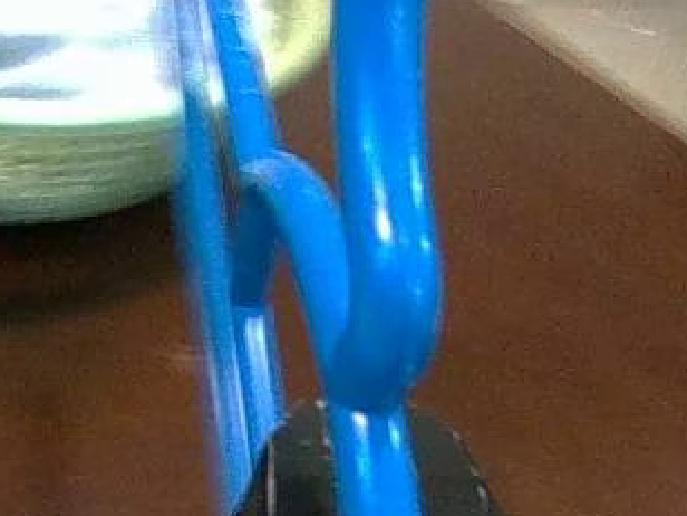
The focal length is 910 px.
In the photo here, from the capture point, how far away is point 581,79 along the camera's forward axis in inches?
23.00

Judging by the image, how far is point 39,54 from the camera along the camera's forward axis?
0.978 feet

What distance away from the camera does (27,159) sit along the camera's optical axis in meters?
0.274

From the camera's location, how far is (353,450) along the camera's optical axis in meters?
0.068

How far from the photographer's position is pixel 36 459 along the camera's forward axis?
0.868 ft

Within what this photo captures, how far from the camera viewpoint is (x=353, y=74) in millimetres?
64

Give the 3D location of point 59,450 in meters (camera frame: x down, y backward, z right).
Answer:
(0.059, -0.269, -0.088)

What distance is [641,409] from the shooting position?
0.366 meters

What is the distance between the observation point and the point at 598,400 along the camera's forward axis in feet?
1.192

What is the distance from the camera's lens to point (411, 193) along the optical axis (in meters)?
0.063
